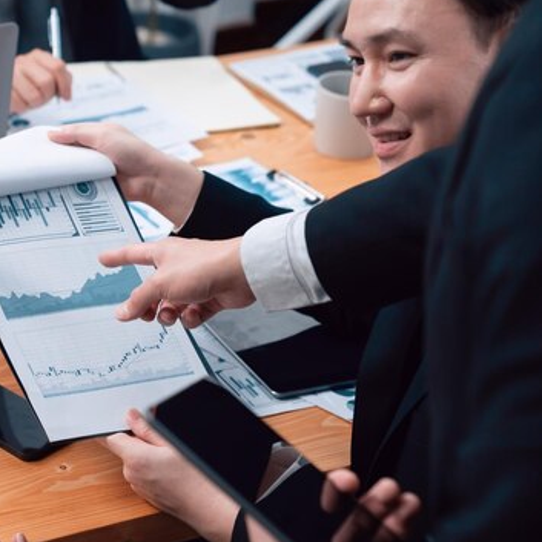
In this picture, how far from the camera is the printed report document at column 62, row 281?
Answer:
165 centimeters.
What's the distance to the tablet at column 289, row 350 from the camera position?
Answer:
174 centimeters.
